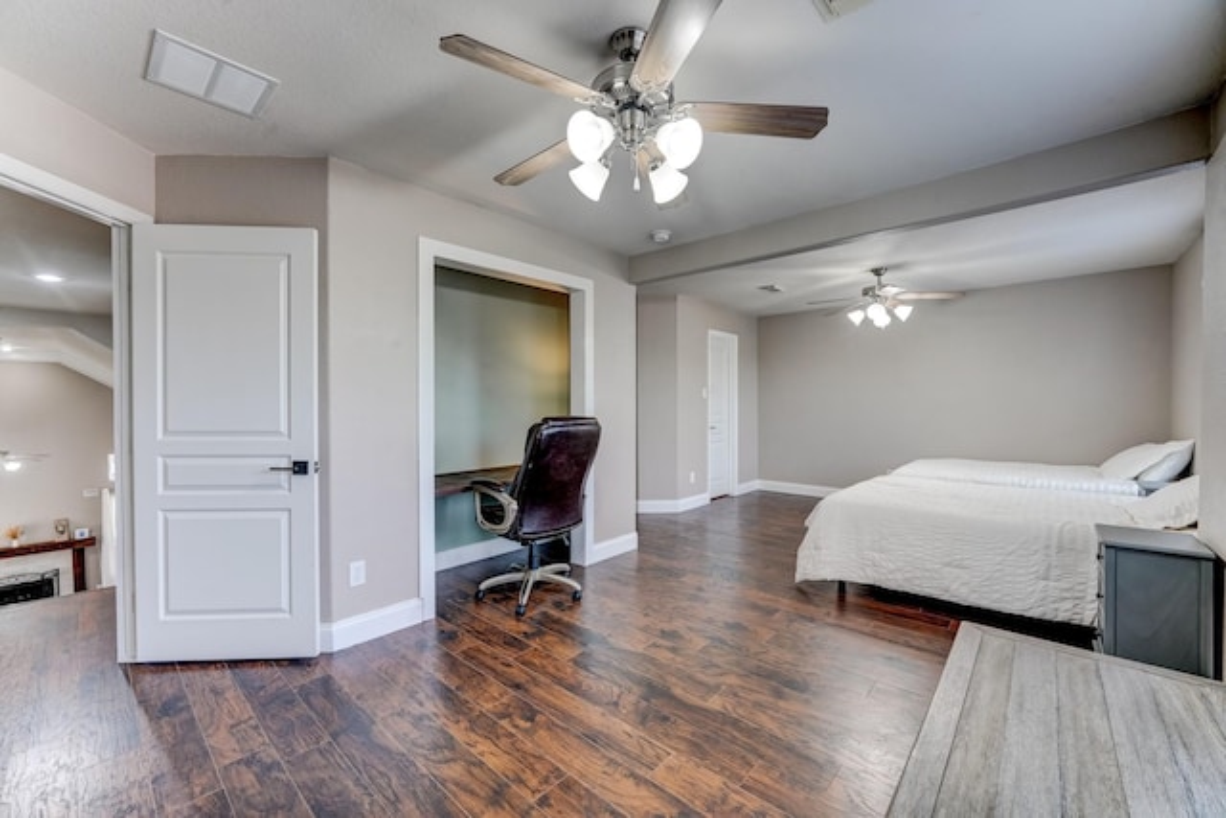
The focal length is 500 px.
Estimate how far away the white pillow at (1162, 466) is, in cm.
337.5
